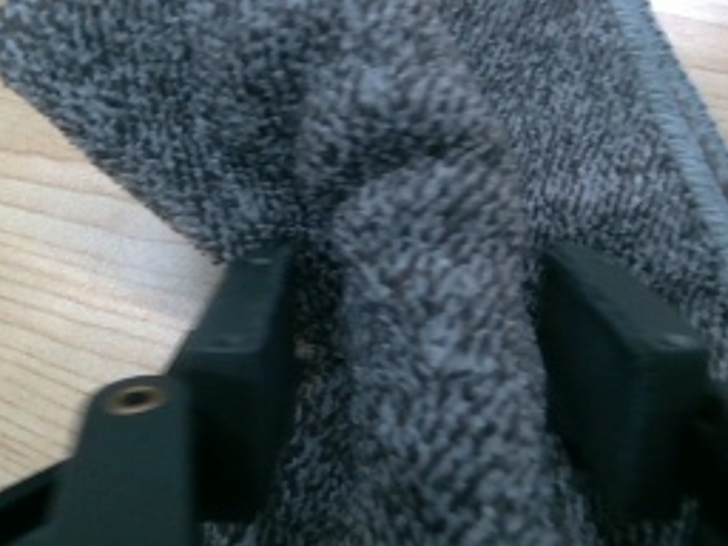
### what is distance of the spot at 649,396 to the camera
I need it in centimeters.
6.5 centimeters.

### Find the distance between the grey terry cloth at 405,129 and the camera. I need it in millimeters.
76 millimeters.

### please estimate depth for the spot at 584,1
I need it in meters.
0.116 meters.

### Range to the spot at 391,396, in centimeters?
7.0 centimeters.

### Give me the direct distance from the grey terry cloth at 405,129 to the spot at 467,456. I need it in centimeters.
3.9 centimeters.

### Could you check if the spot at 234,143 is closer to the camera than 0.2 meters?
Yep.

